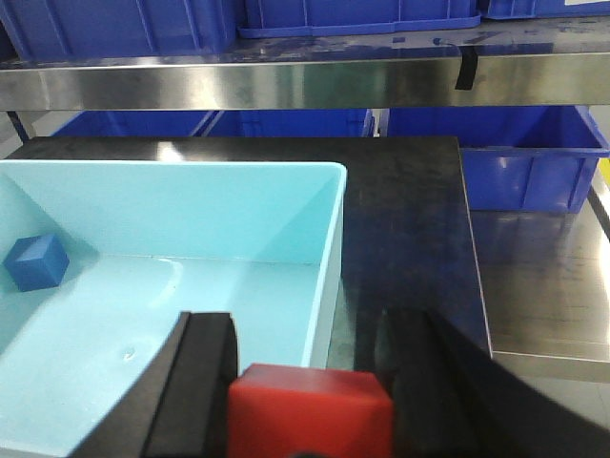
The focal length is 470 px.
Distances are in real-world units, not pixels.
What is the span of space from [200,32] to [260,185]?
1.114 ft

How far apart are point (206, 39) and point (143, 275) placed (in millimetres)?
353

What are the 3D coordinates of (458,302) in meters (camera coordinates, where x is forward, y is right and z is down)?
(0.377, 0.122, 0.071)

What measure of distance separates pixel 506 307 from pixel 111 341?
29.26 inches

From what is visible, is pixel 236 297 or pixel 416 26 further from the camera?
pixel 416 26

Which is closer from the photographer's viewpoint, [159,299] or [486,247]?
[159,299]

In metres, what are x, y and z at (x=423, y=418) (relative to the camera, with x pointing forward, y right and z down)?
(0.075, 0.019, 0.032)

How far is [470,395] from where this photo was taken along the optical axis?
0.257ft

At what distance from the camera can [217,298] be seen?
0.40m

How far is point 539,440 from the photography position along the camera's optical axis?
0.06 m

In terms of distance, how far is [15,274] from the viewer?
41.7cm

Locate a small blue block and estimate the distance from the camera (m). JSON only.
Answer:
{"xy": [35, 263], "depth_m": 0.413}

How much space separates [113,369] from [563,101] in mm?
522

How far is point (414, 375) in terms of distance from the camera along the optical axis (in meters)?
0.09

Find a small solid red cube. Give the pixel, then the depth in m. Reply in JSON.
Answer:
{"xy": [311, 415], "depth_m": 0.092}

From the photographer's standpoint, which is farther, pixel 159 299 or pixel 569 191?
pixel 569 191

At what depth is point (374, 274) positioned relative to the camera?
1.346 feet

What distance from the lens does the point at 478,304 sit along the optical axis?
0.37 m

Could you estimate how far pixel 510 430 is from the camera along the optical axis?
66mm
